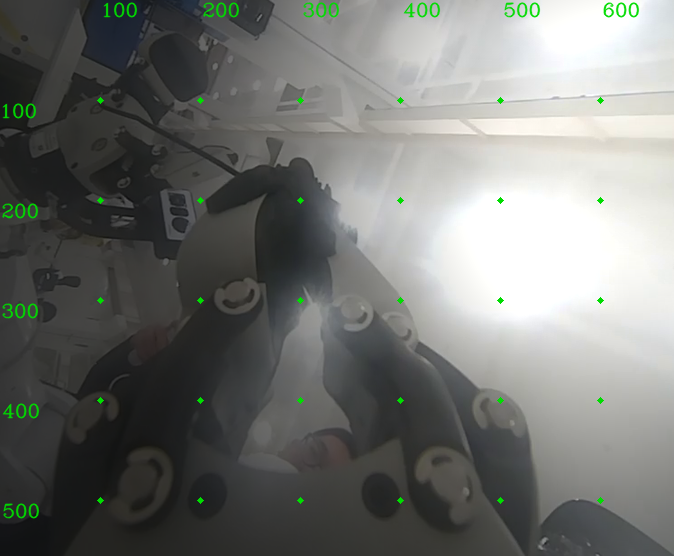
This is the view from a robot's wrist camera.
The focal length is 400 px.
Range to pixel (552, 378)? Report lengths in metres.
Approx. 3.05m
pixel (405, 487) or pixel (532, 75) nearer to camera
Pixel (405, 487)
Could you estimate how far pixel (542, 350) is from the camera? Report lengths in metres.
Approx. 3.13m
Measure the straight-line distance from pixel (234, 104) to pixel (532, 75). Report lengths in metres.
Approx. 4.90m
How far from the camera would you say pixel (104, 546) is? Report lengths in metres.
Approx. 0.06m
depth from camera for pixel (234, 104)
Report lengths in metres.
Approx. 6.53m
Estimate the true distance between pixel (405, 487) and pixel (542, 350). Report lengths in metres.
Approx. 3.41m
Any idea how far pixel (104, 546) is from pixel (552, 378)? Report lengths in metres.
Approx. 3.40m
